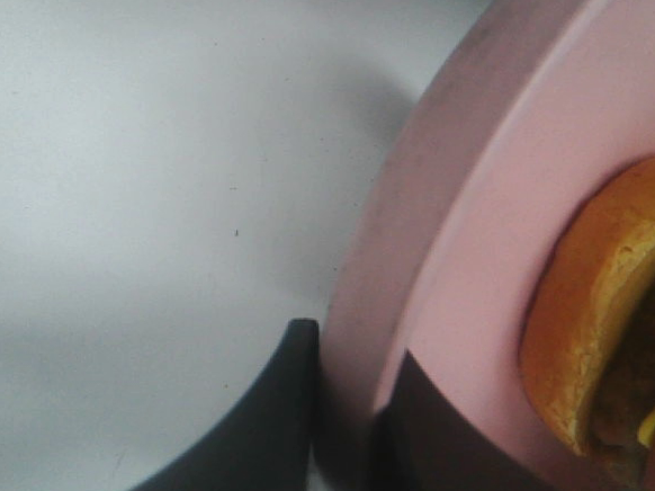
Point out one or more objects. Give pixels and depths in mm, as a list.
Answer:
- burger [607, 314]: 140 mm

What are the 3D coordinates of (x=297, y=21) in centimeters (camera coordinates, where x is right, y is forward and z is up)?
(-1.2, 22.2, 9.0)

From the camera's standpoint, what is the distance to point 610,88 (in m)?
0.13

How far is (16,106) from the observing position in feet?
0.55

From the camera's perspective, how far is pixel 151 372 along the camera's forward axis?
0.22m

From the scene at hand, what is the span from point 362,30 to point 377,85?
0.98 inches

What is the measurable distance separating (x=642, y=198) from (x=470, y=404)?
0.227 ft

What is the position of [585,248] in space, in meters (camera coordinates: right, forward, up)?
(0.067, 0.146, -0.001)

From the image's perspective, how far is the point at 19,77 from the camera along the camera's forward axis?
0.17 m

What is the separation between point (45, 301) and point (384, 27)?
177mm

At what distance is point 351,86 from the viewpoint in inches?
9.71

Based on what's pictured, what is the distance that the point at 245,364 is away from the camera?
0.816 ft

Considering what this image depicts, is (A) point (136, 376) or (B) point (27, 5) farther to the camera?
(A) point (136, 376)

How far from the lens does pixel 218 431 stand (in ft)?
0.26

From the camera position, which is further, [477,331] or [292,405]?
[477,331]

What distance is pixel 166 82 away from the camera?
195mm

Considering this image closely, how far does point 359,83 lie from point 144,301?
0.13m

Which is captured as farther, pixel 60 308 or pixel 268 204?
pixel 268 204
